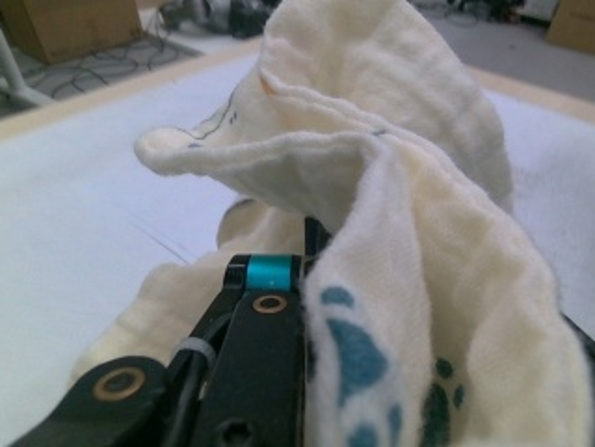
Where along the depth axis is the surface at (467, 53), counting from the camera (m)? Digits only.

2.265

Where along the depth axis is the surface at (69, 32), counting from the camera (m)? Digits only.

1.952

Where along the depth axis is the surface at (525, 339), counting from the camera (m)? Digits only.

0.061

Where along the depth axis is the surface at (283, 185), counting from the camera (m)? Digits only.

0.096

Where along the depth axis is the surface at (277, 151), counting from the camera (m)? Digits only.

0.090

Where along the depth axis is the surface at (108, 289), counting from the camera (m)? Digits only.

0.195

